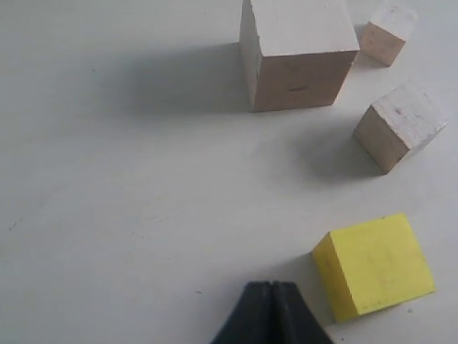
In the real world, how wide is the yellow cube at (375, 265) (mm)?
79 millimeters.
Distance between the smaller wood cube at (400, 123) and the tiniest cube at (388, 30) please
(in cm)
11.0 centimeters.
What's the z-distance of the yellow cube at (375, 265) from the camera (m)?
0.305 meters.
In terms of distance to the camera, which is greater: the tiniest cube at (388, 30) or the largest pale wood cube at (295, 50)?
The tiniest cube.
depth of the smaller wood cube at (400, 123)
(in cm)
36.6 centimeters.
